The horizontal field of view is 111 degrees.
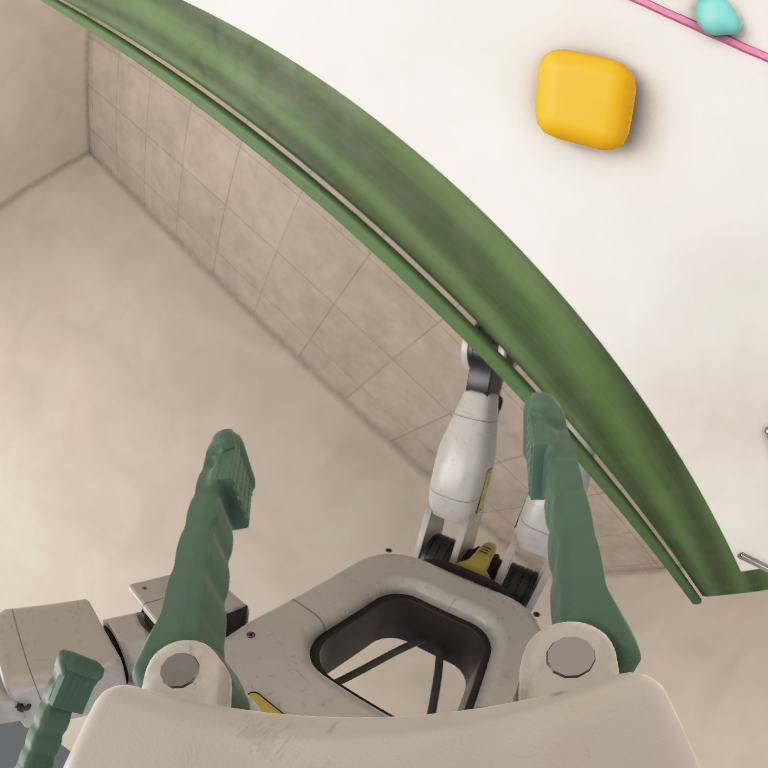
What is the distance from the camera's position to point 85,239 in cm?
178.9

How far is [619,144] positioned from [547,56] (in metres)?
0.070

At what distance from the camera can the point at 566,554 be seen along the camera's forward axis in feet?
0.271

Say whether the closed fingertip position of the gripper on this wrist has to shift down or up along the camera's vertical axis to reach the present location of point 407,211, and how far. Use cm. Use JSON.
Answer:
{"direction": "up", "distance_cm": 18.5}

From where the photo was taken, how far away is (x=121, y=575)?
4.581 feet

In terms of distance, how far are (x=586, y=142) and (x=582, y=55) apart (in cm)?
5.8

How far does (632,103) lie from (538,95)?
0.197 ft

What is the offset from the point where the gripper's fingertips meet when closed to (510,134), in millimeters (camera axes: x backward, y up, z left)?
(-65, 209, -93)

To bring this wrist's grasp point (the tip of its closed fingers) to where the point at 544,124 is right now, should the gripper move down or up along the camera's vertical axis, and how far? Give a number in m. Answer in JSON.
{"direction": "up", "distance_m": 0.190}

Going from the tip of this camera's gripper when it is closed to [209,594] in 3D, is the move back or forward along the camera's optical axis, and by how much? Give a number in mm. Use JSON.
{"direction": "back", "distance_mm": 84}

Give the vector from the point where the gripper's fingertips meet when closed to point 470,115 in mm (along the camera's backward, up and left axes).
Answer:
(-69, 227, -65)

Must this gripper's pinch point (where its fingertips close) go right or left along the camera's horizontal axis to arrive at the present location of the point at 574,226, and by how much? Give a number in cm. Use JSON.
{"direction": "right", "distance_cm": 14.6}

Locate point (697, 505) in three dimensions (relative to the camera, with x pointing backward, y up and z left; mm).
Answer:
(-361, -148, -383)

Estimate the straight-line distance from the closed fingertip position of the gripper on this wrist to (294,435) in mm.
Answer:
1940

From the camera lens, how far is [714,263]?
0.209m

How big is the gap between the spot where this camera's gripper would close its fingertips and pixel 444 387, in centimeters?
154.1

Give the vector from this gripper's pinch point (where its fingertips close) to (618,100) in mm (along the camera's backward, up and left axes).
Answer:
(15, 191, -137)

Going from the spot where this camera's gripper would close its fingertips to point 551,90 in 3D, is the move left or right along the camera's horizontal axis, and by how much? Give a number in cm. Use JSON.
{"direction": "right", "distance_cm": 10.1}

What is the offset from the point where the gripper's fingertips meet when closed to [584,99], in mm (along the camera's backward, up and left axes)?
(5, 194, -119)

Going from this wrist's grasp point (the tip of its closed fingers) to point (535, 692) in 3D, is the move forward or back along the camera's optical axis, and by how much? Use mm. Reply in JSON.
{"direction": "back", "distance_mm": 126}
